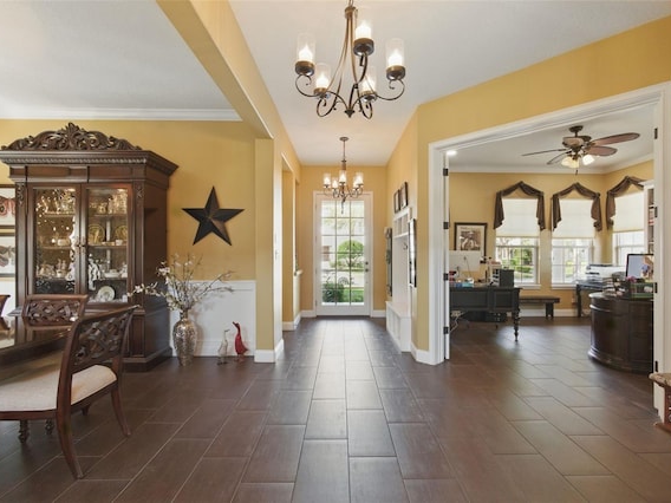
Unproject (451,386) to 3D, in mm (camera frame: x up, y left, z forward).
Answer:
(-1309, -1130, 3200)

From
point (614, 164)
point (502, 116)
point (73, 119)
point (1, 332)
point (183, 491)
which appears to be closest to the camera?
point (183, 491)

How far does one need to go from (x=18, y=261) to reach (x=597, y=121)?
706cm

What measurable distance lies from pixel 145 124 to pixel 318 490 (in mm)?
4343

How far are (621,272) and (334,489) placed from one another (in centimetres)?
655

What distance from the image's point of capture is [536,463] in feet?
6.62

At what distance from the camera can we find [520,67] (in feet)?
10.2

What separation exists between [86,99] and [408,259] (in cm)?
446

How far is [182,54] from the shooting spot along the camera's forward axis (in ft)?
9.87

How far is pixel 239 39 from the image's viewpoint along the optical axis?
2.61 meters

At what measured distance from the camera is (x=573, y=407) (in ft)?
9.02

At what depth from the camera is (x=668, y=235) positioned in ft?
8.01

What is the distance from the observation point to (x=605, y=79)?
2.67 meters

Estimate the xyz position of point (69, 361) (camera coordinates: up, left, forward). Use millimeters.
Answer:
(-623, 1498, 1929)

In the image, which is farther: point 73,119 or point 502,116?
point 73,119

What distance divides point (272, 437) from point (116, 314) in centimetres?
133

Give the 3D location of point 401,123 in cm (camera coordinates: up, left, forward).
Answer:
(172, -89, 447)

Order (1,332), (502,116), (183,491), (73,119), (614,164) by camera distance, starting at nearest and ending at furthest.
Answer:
(183,491)
(1,332)
(502,116)
(73,119)
(614,164)

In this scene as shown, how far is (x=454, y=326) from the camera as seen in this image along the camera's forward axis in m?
5.37

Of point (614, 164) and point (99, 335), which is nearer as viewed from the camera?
point (99, 335)

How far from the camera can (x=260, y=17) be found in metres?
2.47

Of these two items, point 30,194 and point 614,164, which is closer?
point 30,194

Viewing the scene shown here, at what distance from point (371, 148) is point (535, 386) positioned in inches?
160
